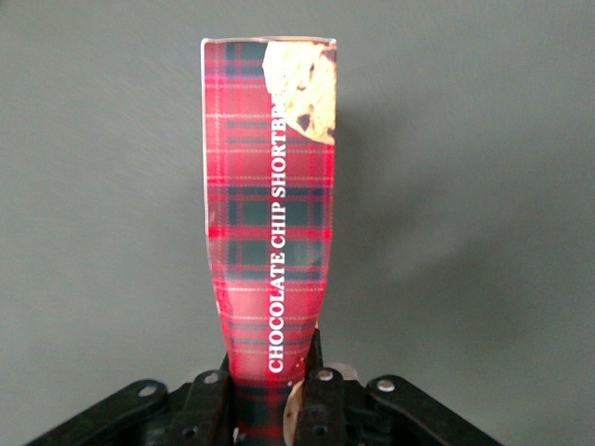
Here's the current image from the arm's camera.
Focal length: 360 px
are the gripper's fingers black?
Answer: yes, the gripper's fingers are black.
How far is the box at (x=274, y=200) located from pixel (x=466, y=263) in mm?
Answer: About 140 mm.
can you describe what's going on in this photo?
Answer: a black gripper is holding a red tartan box of chocolate chip shortbread upright, with its narrow side facing the camera. there's a picture of a cookie near the top and white lettering running up the side. the background is a plain grey surface with a soft shadow on the right.
